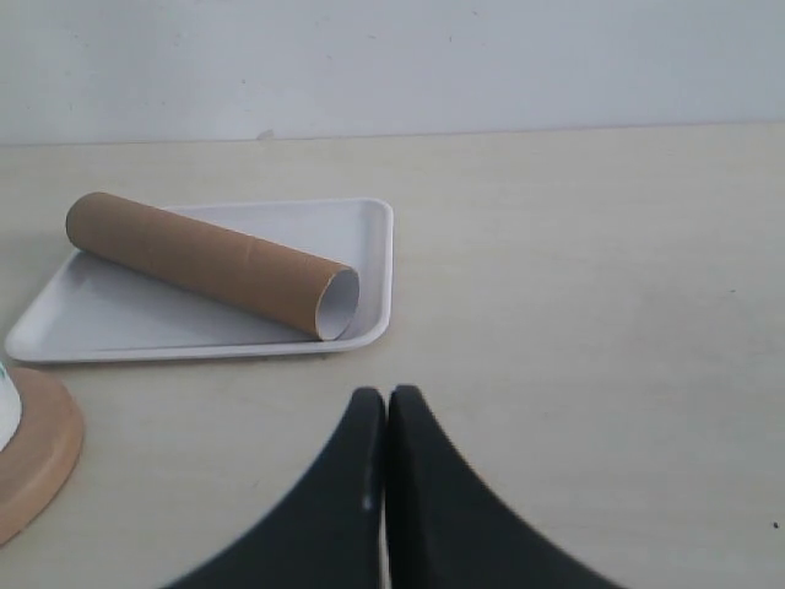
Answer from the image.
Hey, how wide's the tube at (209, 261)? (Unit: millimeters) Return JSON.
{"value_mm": 49}
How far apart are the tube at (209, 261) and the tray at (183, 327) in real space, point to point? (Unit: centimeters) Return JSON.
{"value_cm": 5.3}
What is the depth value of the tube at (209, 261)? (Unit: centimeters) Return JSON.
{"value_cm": 41.3}
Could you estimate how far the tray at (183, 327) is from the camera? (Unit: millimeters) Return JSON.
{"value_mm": 427}
